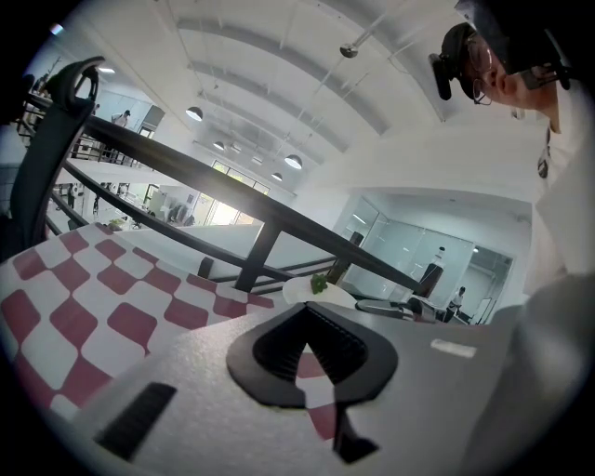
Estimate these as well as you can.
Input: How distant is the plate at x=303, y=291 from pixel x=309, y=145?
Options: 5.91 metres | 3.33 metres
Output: 5.91 metres
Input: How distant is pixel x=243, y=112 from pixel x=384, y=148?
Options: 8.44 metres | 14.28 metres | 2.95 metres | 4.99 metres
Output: 4.99 metres
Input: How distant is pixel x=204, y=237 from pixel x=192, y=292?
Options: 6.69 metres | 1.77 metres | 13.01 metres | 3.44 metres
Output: 1.77 metres
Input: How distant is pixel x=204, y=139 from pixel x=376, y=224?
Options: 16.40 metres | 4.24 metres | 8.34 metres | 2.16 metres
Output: 8.34 metres
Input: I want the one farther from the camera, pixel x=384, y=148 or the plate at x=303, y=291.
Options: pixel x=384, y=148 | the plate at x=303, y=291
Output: pixel x=384, y=148
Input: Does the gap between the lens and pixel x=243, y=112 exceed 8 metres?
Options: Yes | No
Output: No
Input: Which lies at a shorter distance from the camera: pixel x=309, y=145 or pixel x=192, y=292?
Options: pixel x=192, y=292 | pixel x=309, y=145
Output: pixel x=192, y=292
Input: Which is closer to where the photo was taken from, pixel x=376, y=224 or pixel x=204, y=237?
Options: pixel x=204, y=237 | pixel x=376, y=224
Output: pixel x=204, y=237
